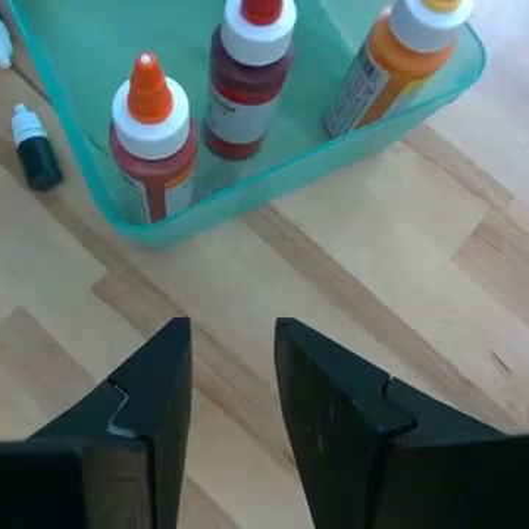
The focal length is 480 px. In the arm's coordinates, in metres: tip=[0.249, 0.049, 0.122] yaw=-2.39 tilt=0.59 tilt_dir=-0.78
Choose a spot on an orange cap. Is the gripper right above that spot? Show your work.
Orange cap: at (149, 94)
Where the gripper would land: (225, 360)
Gap right in the image ~ -0.027 m
Gap up in the image ~ 0.081 m
Image right, in the arm's axes = (cos(yaw), sin(yaw)) = (cos(-2.39), sin(-2.39)) = (-0.731, -0.683)
Image up, in the arm's axes = (-sin(yaw), cos(yaw)) = (0.683, -0.731)
Move = gap right * image right + gap up * image up = -0.027 * (-0.731, -0.683) + 0.081 * (0.683, -0.731) = (0.075, -0.041) m
Goal = tip + move = (0.249, 0.049) + (0.075, -0.041) = (0.324, 0.008) m
Length of the move = sqrt(0.075**2 + (-0.041)**2) = 0.085 m
Lined up (within 0.02 m)? 0.085 >= 0.02, so no
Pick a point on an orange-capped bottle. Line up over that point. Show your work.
Orange-capped bottle: at (407, 49)
Where the gripper would land: (225, 360)
Gap right in the image ~ 0.074 m
Gap up in the image ~ 0.123 m
Image right, in the arm's axes = (cos(yaw), sin(yaw)) = (cos(-2.39), sin(-2.39)) = (-0.731, -0.683)
Image up, in the arm's axes = (-sin(yaw), cos(yaw)) = (0.683, -0.731)
Move = gap right * image right + gap up * image up = 0.074 * (-0.731, -0.683) + 0.123 * (0.683, -0.731) = (0.030, -0.140) m
Goal = tip + move = (0.249, 0.049) + (0.030, -0.140) = (0.279, -0.091) m
Length of the move = sqrt(0.030**2 + (-0.140)**2) = 0.143 m
Lined up to begin with (within 0.02 m)? 0.143 >= 0.02, so no
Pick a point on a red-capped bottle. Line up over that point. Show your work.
Red-capped bottle: at (250, 50)
Where the gripper would land: (225, 360)
Gap right in the image ~ 0.008 m
Gap up in the image ~ 0.113 m
Image right, in the arm's axes = (cos(yaw), sin(yaw)) = (cos(-2.39), sin(-2.39)) = (-0.731, -0.683)
Image up, in the arm's axes = (-sin(yaw), cos(yaw)) = (0.683, -0.731)
Move = gap right * image right + gap up * image up = 0.008 * (-0.731, -0.683) + 0.113 * (0.683, -0.731) = (0.071, -0.088) m
Goal = tip + move = (0.249, 0.049) + (0.071, -0.088) = (0.320, -0.039) m
Length of the move = sqrt(0.071**2 + (-0.088)**2) = 0.113 m
Lined up to begin with (within 0.02 m)? 0.113 >= 0.02, so no
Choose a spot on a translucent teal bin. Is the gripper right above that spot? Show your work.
Translucent teal bin: at (87, 37)
Where the gripper would land: (225, 360)
Gap right in the image ~ -0.078 m
Gap up in the image ~ 0.187 m
Image right, in the arm's axes = (cos(yaw), sin(yaw)) = (cos(-2.39), sin(-2.39)) = (-0.731, -0.683)
Image up, in the arm's axes = (-sin(yaw), cos(yaw)) = (0.683, -0.731)
Move = gap right * image right + gap up * image up = -0.078 * (-0.731, -0.683) + 0.187 * (0.683, -0.731) = (0.185, -0.083) m
Goal = tip + move = (0.249, 0.049) + (0.185, -0.083) = (0.434, -0.034) m
Length of the move = sqrt(0.185**2 + (-0.083)**2) = 0.203 m
Lined up (within 0.02 m)? 0.203 >= 0.02, so no
